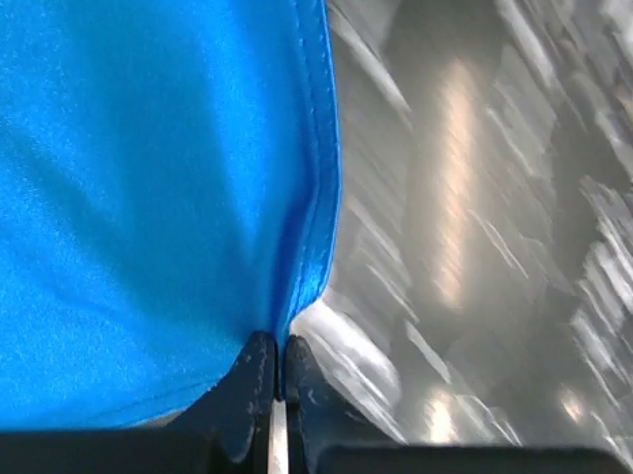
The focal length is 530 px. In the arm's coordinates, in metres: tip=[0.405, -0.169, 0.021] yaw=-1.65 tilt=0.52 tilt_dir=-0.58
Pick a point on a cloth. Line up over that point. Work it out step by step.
Cloth: at (97, 182)
Spot straight below the gripper: (284, 348)
Gap right in the image ≈ -0.044 m
Gap up in the image ≈ 0.048 m
Image right, in the arm's axes = (cos(yaw), sin(yaw)) = (cos(-1.65), sin(-1.65)) = (-0.079, -0.997)
Image up, in the arm's axes = (-sin(yaw), cos(yaw)) = (0.997, -0.079)
Move = gap right × image right + gap up × image up = -0.044 × (-0.079, -0.997) + 0.048 × (0.997, -0.079) = (0.051, 0.040) m
Target = tip + move = (0.405, -0.169) + (0.051, 0.040) = (0.456, -0.129) m
Length of the move = √(0.051² + 0.040²) = 0.065 m
Lined up to begin with (within 0.02 m)? 0.065 ≥ 0.02, so no
